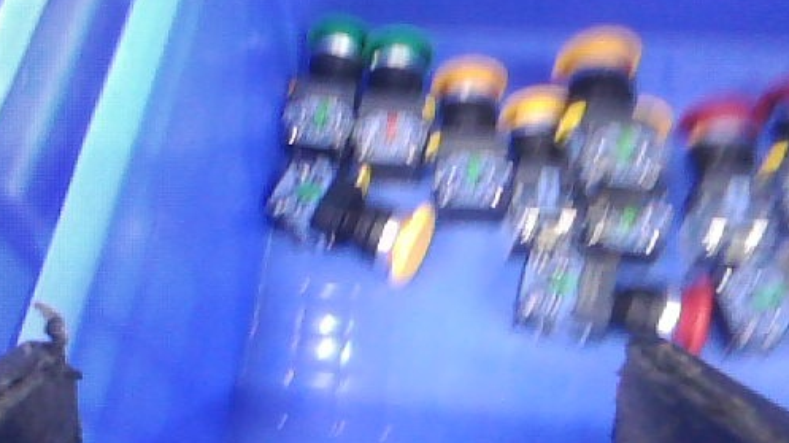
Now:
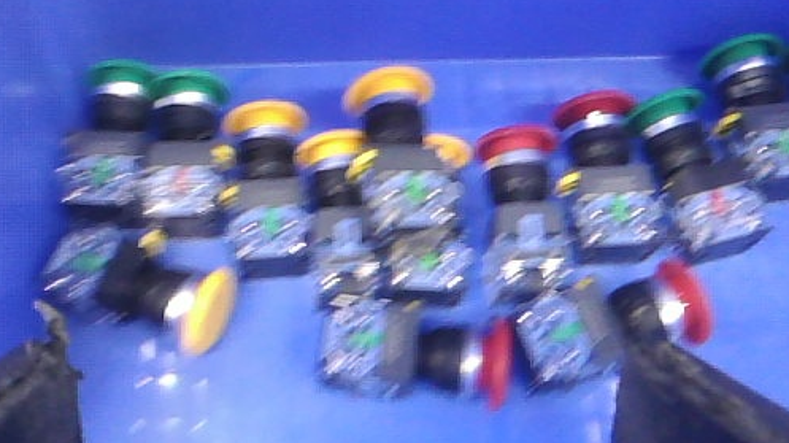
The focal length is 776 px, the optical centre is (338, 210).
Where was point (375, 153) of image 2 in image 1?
[584, 108]
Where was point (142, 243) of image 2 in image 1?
[355, 181]
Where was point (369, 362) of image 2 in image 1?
[565, 307]
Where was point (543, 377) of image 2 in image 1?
[743, 337]
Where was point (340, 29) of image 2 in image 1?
out of view
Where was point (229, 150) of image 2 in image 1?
[434, 105]
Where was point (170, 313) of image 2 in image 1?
[380, 245]
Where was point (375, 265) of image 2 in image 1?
[575, 217]
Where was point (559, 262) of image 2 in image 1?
[765, 227]
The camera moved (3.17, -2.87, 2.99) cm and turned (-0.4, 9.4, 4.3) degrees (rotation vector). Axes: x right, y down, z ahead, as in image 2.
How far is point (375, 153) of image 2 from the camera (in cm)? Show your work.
In image 1: (584, 108)
Lens distortion: small
Corrected for the turn = (584, 108) rotated by (0.4, -9.4, -4.3) degrees = (442, 93)
Shift in x = 442 - 375 = 67 px
Pixels from centre = 442 - 338 = 104 px
Depth = (focal length * move right - pixels from centre * move ahead) / shift = (776 * 3.17 - 104 * 2.99) / 67 = (2459.92 - 310.96) / 67 = 2148.96 / 67 = 32.1 cm
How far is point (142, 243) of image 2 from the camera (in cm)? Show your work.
In image 1: (355, 181)
Lens distortion: small
Corrected for the turn = (355, 181) rotated by (0.4, -9.4, -4.3) degrees = (225, 179)
Shift in x = 225 - 142 = 83 px
Pixels from centre = 225 - 338 = -113 px
Depth = (focal length * move right - pixels from centre * move ahead) / shift = (776 * 3.17 - (-113) * 2.99) / 83 = (2459.92 - (-337.87)) / 83 = 2797.79 / 83 = 33.7 cm
